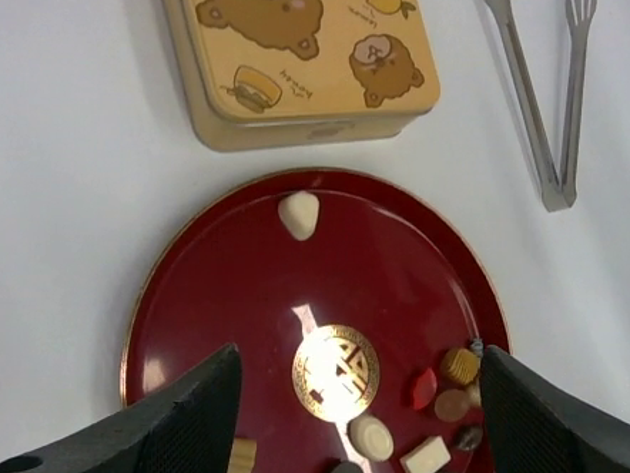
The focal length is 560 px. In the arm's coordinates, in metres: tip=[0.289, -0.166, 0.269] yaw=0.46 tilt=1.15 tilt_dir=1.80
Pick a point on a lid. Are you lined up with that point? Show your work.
Lid: at (308, 30)
Spot straight below the gripper: (190, 391)
Error right in the image ≈ 0.050 m
Error up in the image ≈ 0.241 m
Image right, in the arm's axes = (cos(yaw), sin(yaw)) = (cos(0.46), sin(0.46)) = (0.896, 0.444)
Image up, in the arm's axes = (-sin(yaw), cos(yaw)) = (-0.444, 0.896)
Move = error right × image right + error up × image up = 0.050 × (0.896, 0.444) + 0.241 × (-0.444, 0.896) = (-0.062, 0.238) m
New position = tip + move = (0.289, -0.166) + (-0.062, 0.238) = (0.227, 0.072) m
Distance to move = √((-0.062)² + 0.238²) = 0.246 m
Lined up (within 0.02 m)? 0.246 ≥ 0.02, so no
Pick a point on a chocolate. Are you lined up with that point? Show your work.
Chocolate: at (471, 436)
Spot straight below the gripper: (190, 391)
Error right in the image ≈ 0.220 m
Error up in the image ≈ -0.034 m
Image right, in the arm's axes = (cos(yaw), sin(yaw)) = (cos(0.46), sin(0.46)) = (0.896, 0.444)
Image up, in the arm's axes = (-sin(yaw), cos(yaw)) = (-0.444, 0.896)
Move = error right × image right + error up × image up = 0.220 × (0.896, 0.444) + (-0.034) × (-0.444, 0.896) = (0.212, 0.067) m
New position = tip + move = (0.289, -0.166) + (0.212, 0.067) = (0.501, -0.099) m
Distance to move = √(0.212² + 0.067²) = 0.222 m
Lined up (within 0.02 m)? 0.222 ≥ 0.02, so no
